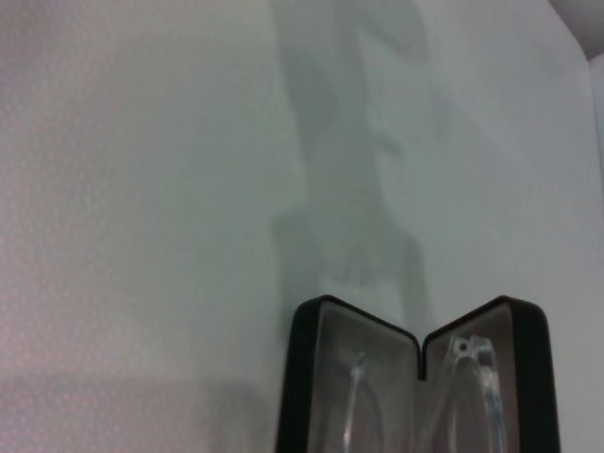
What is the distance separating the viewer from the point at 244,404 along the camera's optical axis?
219 millimetres

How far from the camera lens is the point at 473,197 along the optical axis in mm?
379

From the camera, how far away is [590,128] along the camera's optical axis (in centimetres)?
56.4

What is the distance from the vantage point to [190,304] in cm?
21.5

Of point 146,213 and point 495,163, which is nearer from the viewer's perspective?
point 146,213

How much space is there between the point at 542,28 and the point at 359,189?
0.36 meters

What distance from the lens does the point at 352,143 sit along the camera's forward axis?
0.31 metres

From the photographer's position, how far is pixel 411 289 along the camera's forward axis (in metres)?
0.31

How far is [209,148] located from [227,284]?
59 millimetres

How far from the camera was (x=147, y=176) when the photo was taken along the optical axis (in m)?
0.22

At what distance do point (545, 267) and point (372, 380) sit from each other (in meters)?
0.23

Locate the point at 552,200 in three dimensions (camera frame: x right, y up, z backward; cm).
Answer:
(19.4, 2.2, -45.9)

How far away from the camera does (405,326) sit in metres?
0.30

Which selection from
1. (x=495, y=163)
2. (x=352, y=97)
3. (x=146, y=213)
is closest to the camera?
(x=146, y=213)

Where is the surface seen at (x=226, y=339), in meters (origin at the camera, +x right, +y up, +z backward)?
(-0.032, -0.043, -0.222)

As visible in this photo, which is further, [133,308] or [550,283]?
[550,283]

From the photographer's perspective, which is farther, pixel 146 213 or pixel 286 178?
pixel 286 178

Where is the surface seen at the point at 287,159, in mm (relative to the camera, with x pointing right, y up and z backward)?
(-10, 33, -273)

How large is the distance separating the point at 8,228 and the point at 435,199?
0.24m

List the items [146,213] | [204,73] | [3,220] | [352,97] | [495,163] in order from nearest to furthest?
[3,220]
[146,213]
[204,73]
[352,97]
[495,163]

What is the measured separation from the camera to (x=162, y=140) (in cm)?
22.8

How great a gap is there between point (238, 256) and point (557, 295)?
0.920ft

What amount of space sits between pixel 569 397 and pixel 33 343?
0.35 metres
